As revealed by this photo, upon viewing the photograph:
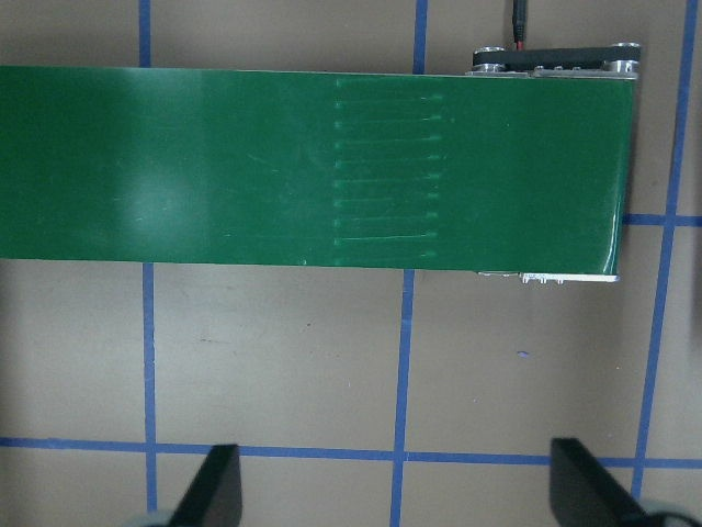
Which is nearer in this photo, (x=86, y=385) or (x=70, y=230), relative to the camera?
(x=70, y=230)

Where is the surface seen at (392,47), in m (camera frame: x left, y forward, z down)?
(-0.033, 0.449, -0.190)

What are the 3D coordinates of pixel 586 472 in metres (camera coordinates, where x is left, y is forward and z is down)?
(-0.056, 0.123, 0.051)

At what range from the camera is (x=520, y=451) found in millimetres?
502

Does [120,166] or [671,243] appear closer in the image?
[120,166]

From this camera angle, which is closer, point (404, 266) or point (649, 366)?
point (404, 266)

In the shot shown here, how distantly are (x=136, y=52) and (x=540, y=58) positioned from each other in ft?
1.128

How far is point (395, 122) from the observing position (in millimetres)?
391

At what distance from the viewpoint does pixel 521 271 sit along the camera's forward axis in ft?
1.336

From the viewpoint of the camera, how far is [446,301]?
1.576ft

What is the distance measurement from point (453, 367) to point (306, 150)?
249 mm

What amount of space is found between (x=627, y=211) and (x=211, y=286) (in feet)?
1.295

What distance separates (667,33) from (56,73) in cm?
51.3

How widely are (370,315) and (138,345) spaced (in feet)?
0.733

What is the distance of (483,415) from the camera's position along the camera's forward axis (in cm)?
49.6

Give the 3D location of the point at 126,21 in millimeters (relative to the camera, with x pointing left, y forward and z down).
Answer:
(201, 445, -212)

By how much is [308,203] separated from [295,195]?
0.039ft

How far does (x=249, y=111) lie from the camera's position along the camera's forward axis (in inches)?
15.37

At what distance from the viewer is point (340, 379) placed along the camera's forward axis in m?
0.491

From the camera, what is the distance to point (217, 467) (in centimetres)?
13.0

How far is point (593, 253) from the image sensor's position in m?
0.405
